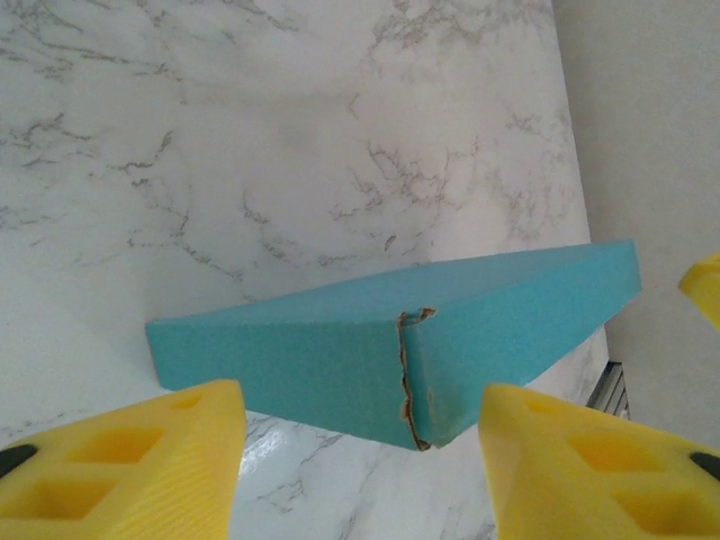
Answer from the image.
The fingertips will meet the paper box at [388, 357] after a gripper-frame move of 0.6 cm to the right, 0.6 cm up and 0.9 cm forward.
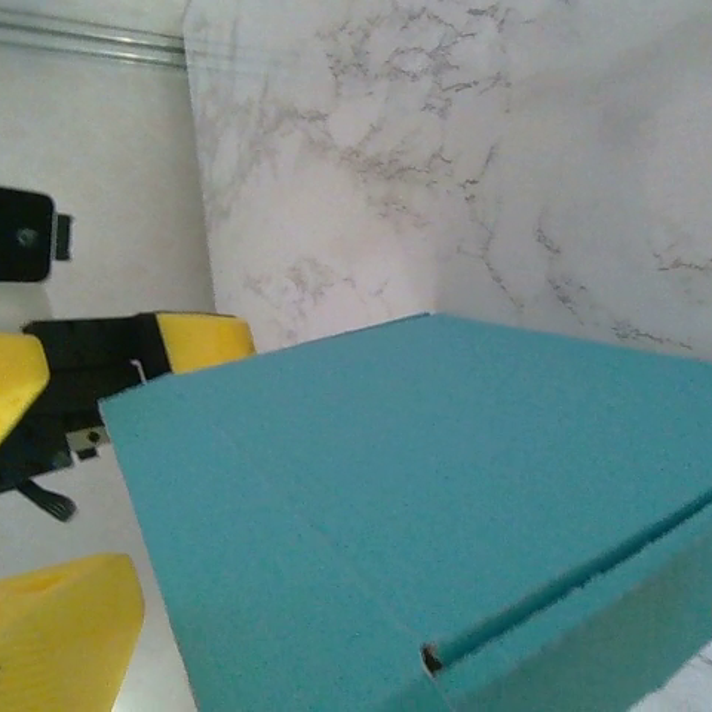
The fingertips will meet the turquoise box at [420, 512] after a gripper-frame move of 0.2 cm to the left, 0.2 cm up and 1.6 cm forward.
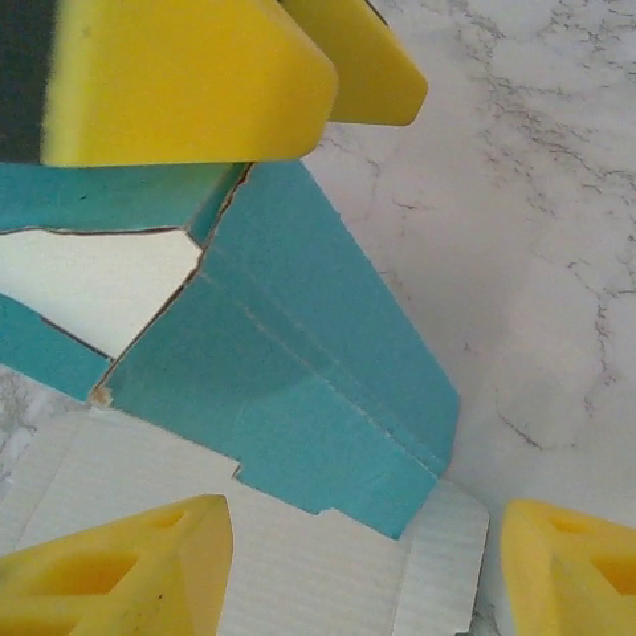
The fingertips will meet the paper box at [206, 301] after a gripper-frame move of 2.6 cm to the left, 3.9 cm up and 0.8 cm forward.
